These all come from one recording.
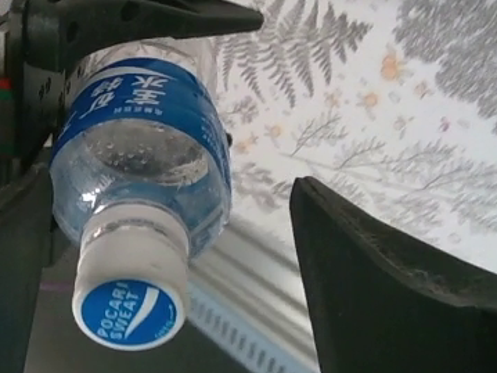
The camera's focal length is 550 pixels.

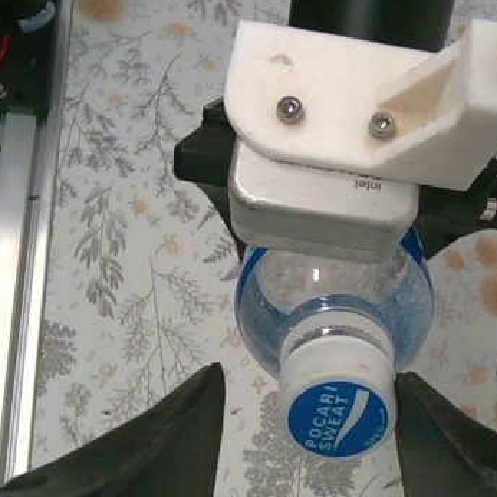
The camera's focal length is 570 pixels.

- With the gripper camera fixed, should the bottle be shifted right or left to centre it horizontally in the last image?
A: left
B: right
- A
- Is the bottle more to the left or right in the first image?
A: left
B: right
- A
